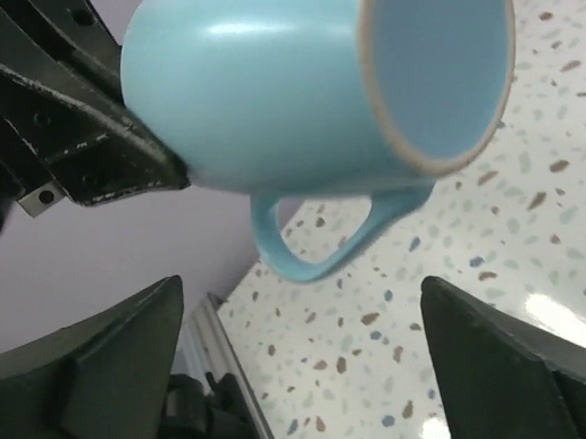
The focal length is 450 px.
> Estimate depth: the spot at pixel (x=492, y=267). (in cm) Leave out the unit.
46.8
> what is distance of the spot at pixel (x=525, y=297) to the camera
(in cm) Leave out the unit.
42.7
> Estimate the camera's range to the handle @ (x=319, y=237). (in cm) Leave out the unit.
69.5
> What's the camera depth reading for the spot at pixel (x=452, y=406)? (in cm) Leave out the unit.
11.5
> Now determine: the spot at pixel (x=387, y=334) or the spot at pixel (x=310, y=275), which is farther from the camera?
spot at pixel (x=387, y=334)
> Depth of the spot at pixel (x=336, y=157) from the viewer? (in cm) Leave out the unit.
10.5
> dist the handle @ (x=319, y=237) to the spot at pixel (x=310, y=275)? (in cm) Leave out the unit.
53.5
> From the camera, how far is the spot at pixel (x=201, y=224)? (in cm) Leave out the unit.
76.3
